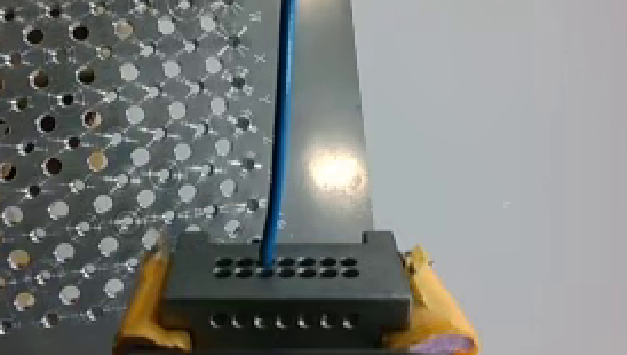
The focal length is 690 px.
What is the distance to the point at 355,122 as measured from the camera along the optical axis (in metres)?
0.349

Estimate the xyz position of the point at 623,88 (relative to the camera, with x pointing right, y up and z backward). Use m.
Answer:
(0.175, 0.050, -0.401)

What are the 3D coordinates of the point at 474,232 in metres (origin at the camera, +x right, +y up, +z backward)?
(0.090, -0.031, -0.392)

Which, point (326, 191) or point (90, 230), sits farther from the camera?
point (326, 191)

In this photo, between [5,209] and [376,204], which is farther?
[376,204]

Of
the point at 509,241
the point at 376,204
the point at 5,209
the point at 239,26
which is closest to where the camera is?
the point at 5,209

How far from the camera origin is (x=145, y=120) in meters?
0.321

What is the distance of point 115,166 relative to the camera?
0.318 metres

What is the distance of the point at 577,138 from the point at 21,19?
11.83 inches

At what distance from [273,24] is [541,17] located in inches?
5.98

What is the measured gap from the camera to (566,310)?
1.362 feet

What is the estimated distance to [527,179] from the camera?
0.397m

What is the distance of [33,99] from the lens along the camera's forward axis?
30.7 cm

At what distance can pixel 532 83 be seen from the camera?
388mm

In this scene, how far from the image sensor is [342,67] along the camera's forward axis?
0.346 meters

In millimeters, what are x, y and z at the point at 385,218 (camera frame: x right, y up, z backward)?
(39, -22, -375)

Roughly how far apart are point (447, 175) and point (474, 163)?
0.056ft

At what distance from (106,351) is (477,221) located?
0.689ft

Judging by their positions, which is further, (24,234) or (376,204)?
(376,204)

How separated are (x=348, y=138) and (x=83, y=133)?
0.423ft

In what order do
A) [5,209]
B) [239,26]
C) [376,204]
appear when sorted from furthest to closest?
[376,204] > [239,26] > [5,209]

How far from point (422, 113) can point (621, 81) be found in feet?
0.393

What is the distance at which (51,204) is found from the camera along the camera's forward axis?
0.312m
